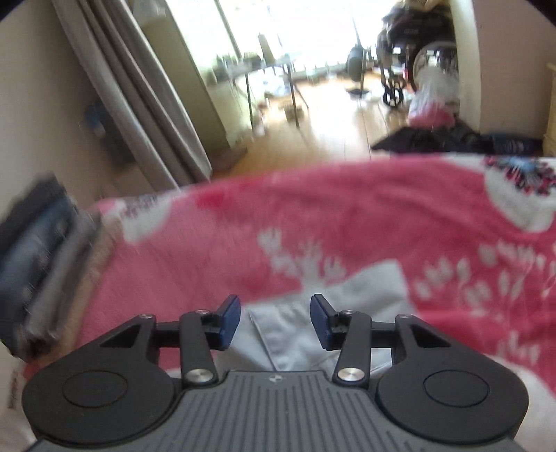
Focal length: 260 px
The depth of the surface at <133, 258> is 0.33 m.
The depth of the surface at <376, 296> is 0.16 m.
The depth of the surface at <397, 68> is 1.36 m.
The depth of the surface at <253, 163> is 1.43 m.
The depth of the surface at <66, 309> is 0.25 m.
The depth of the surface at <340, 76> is 2.15 m.
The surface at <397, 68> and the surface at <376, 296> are 1.87 m apart.
